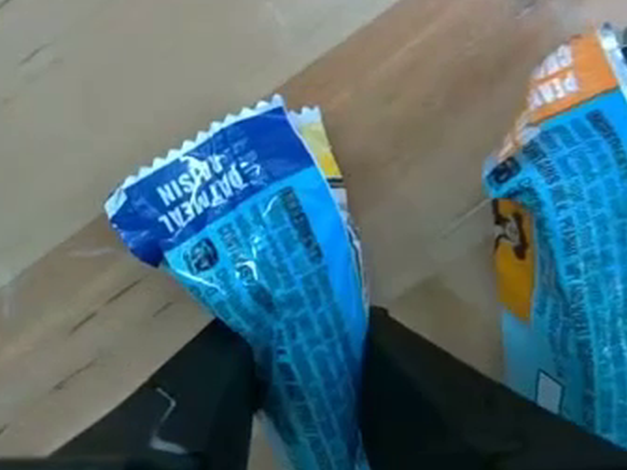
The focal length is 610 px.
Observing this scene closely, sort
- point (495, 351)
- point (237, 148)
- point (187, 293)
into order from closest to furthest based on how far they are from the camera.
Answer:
point (237, 148) → point (187, 293) → point (495, 351)

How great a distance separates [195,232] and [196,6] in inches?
1.28

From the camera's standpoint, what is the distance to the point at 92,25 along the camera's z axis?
0.083m

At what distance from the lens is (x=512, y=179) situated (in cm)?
8.3

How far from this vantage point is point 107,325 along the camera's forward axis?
10.6 cm

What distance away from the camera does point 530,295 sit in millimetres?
94

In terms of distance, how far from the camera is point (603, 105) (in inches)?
3.22

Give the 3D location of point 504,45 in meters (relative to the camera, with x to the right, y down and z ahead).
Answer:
(0.030, -0.030, 0.098)

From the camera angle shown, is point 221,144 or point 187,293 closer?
point 221,144

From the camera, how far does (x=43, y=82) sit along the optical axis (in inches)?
3.37

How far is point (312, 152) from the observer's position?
0.085m

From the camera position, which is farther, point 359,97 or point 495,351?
point 495,351

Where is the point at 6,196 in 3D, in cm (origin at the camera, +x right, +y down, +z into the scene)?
(-4.9, -0.6, 9.2)

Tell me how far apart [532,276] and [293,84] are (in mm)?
46

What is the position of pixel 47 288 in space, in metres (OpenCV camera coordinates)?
(-0.046, 0.009, 0.101)

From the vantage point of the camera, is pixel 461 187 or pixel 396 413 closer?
pixel 396 413

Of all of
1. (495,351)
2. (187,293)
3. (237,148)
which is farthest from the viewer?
(495,351)

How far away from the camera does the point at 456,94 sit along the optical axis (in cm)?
10.0

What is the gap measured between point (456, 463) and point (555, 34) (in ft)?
0.225

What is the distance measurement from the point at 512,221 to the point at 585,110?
1.8cm

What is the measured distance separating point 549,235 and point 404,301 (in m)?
0.037

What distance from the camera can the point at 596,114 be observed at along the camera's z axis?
8.2cm

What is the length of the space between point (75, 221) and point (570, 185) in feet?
0.243
